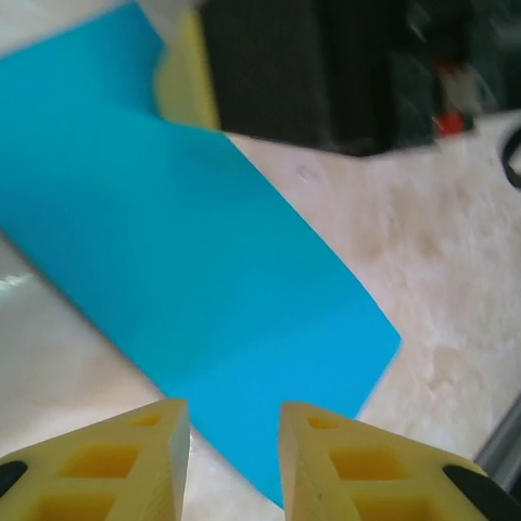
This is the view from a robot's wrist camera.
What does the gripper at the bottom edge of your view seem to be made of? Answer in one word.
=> Plastic
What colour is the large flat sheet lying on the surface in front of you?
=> Bright blue
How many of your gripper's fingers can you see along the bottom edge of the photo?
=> Two fingers
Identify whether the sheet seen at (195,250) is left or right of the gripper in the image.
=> left
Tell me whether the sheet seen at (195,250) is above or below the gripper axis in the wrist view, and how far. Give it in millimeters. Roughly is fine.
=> 4 mm up
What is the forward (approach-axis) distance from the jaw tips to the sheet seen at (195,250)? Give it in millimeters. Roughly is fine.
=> 82 mm
